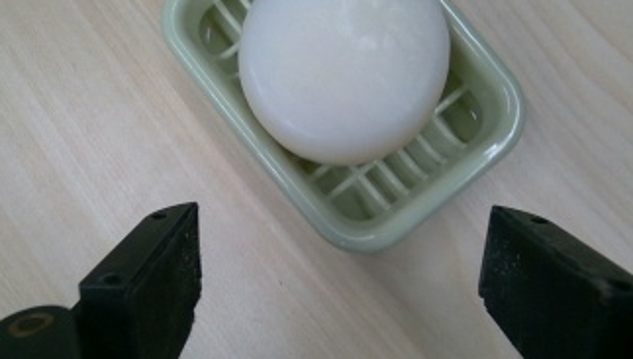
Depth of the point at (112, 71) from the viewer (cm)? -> About 19 cm
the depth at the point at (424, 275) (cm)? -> About 18 cm
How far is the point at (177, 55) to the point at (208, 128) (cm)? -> About 4 cm
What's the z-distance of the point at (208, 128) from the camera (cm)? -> About 18 cm
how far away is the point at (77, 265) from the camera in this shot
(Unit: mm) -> About 182 mm
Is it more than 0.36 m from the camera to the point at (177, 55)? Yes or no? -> No
